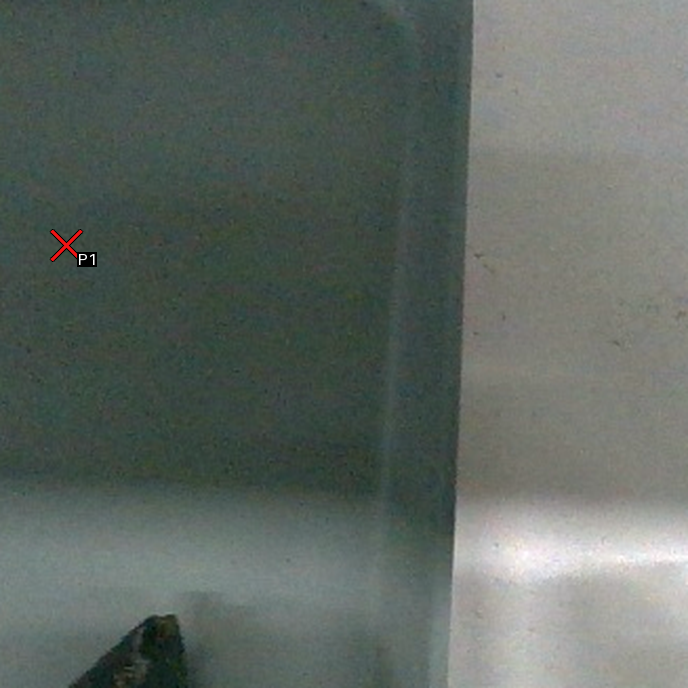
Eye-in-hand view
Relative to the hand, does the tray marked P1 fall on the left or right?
left
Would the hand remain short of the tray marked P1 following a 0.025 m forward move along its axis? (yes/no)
yes
